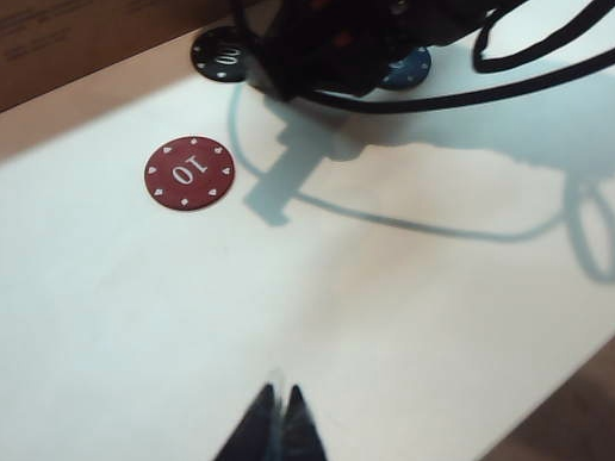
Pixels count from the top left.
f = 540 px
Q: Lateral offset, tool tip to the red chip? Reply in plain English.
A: My estimate is 5.6 centimetres to the left.
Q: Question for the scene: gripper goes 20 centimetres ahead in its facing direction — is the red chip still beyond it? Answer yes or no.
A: No.
